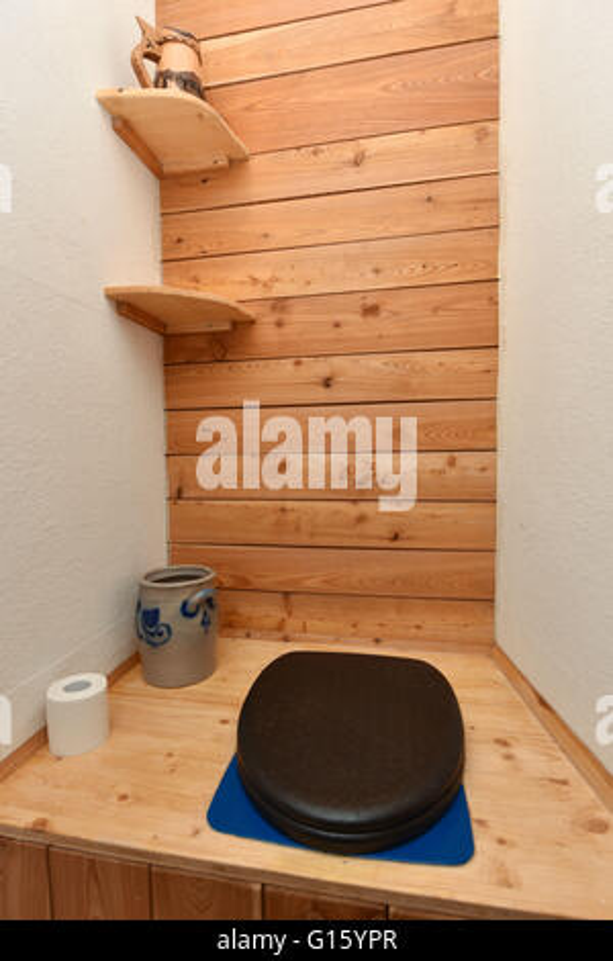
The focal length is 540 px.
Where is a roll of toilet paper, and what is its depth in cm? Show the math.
Pixel: (76, 714)
Edge pixels: (68, 755), (86, 675)
Apparent span = sqrt((86 - 68)**2 + (755 - 675)**2) = 82 px
Physical span ~ 13.6 cm
Distance from the camera = focal length * physical span / apparent span = 540 * 13.6 / 82 = 89.6 cm
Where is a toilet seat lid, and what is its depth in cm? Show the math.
Pixel: (350, 741)
Edge pixels: (238, 737), (462, 743)
Apparent span = sqrt((462 - 238)**2 + (743 - 737)**2) = 224 px
Physical span ~ 35.0 cm
Distance from the camera = focal length * physical span / apparent span = 540 * 35.0 / 224 = 84.4 cm
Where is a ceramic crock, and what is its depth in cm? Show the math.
Pixel: (176, 626)
Edge pixels: (174, 685), (180, 567)
Apparent span = sqrt((180 - 174)**2 + (685 - 567)**2) = 118 px
Physical span ~ 24.0 cm
Distance from the camera = focal length * physical span / apparent span = 540 * 24.0 / 118 = 109.8 cm
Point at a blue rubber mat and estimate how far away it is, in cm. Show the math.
Pixel: (413, 851)
Edge pixels: (209, 808), (473, 845)
Apparent span = sqrt((473 - 209)**2 + (845 - 808)**2) = 267 px
Physical span ~ 37.3 cm
Distance from the camera = focal length * physical span / apparent span = 540 * 37.3 / 267 = 75.4 cm
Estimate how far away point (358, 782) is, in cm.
75.3
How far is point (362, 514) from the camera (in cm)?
123.6
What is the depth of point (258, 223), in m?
1.244
